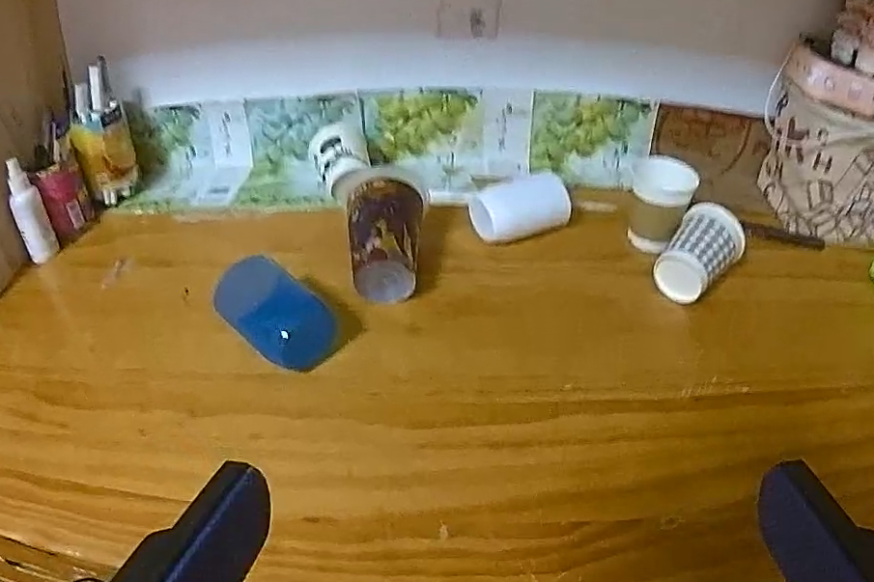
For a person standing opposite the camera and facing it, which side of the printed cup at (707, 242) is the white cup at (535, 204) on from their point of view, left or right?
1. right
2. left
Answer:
1.
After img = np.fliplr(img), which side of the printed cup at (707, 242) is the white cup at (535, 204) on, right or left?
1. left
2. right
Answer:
2.
